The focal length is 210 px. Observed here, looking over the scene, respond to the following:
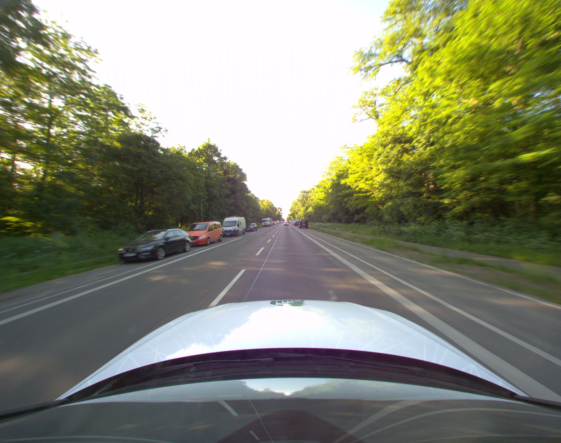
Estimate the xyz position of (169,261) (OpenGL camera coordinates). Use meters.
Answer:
(-5.17, -1.82, -9.45)

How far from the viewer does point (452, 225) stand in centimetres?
1300

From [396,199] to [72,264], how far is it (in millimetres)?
23099

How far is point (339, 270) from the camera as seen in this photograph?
6479 millimetres

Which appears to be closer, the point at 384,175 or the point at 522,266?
the point at 522,266

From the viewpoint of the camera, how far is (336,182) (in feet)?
115

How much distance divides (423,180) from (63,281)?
67.5 ft

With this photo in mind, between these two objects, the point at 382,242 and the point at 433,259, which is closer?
the point at 433,259

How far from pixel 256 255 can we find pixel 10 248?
11.5 metres

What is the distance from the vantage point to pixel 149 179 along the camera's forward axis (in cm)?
1796

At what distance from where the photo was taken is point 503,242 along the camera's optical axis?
9.83 m

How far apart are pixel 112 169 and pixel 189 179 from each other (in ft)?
21.1

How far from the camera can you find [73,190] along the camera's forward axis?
51.1ft

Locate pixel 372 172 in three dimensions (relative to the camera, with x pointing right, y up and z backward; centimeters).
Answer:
(1115, 601, -2665)

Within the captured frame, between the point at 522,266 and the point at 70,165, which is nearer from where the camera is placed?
the point at 522,266

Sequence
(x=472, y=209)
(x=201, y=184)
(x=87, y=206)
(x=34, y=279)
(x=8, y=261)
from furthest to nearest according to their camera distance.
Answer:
(x=201, y=184), (x=87, y=206), (x=472, y=209), (x=8, y=261), (x=34, y=279)

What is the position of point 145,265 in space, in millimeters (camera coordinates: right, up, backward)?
(-5636, -1822, -8491)

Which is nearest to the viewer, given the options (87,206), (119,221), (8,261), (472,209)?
(8,261)

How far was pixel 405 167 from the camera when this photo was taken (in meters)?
16.7

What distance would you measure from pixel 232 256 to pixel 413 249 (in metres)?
9.33

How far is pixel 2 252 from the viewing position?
9.54m

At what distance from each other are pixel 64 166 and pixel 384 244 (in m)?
24.3

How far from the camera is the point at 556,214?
8185 millimetres
